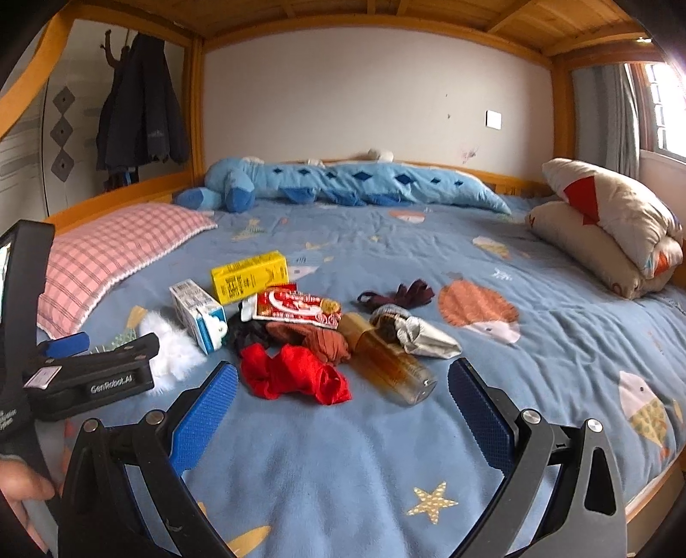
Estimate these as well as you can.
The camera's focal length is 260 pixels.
[request] Estimate the camera's range to the blue plush toy at [343, 184]. Report lengths in cm.
[reply] 103.1cm
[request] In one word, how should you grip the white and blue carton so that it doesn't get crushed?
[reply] Gently
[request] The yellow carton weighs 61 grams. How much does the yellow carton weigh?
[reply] The yellow carton weighs 61 grams.
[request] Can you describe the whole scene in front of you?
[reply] I'm looking across a wooden-framed bed with a patterned blue sheet, where small cartons, wrappers, crumpled fabric items and a clear brownish cylinder lie in a pile. A pink checked pillow is on the left, a long blue plush cushion lies along the back, and cream bedding is stacked on the right. Dark clothing hangs at the back left, and a window lets in light on the right.
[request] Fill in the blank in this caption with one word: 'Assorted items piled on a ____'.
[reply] Bed
